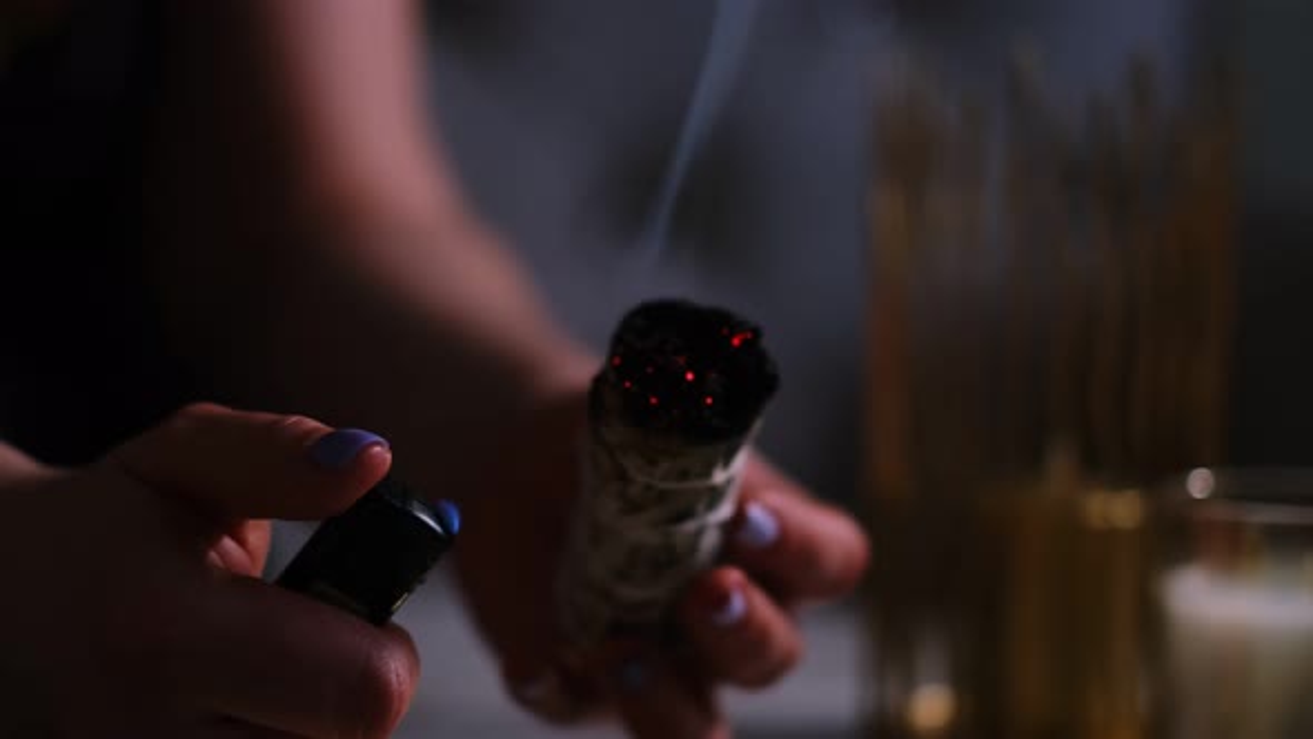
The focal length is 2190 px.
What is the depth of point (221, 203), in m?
0.616
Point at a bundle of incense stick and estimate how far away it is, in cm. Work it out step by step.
Pixel: (662, 461)
Edge pixels: (599, 639), (711, 310)
Size in the image = sqrt((711 - 599)**2 + (639 - 310)**2) = 348 px
Physical size ~ 7.9 cm
Depth = focal length * physical size / size in the image = 2190 * 7.9 / 348 = 49.7 cm
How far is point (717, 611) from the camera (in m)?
0.587
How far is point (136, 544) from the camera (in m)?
0.437
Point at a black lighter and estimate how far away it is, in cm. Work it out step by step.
Pixel: (374, 553)
Edge pixels: (294, 590), (455, 508)
Size in the image = sqrt((455 - 294)**2 + (590 - 508)**2) = 181 px
Physical size ~ 3.7 cm
Depth = focal length * physical size / size in the image = 2190 * 3.7 / 181 = 44.8 cm
